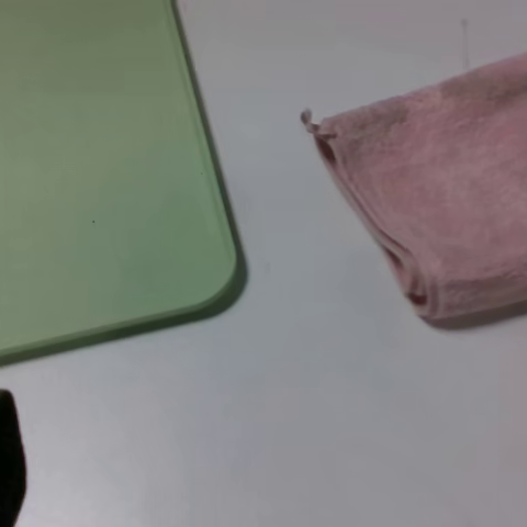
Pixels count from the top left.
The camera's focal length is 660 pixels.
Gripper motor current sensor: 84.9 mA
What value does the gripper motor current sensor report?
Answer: The gripper motor current sensor reports 84.9 mA.
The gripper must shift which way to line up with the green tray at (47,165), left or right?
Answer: Left
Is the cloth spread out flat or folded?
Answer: The cloth is folded.
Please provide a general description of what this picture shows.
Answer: A flat green object with a rounded corner and a pink cloth rest on a pale surface, with part of a dark object visible at the left edge.
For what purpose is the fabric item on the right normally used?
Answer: Wiping or drying things
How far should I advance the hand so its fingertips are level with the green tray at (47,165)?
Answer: 35.9 cm
